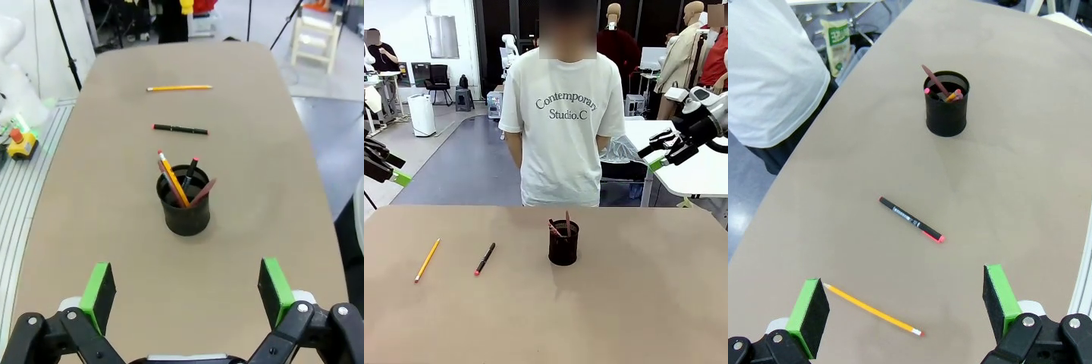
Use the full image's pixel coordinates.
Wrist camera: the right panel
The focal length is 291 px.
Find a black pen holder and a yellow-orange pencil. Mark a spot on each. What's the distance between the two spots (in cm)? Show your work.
Black pen holder: at (947, 106), depth ≈ 48.2 cm
Yellow-orange pencil: at (873, 310), depth ≈ 43.5 cm
Offset across the image ≈ 35.9 cm
Depth offset = 48.2 − 43.5 = 4.7 cm
Distance = √(offset across the image² + depth offset²) = √(35.9² + 4.7²) = 36.2 cm
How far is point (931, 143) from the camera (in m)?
0.56
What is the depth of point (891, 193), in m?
0.53
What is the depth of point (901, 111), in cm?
60.3
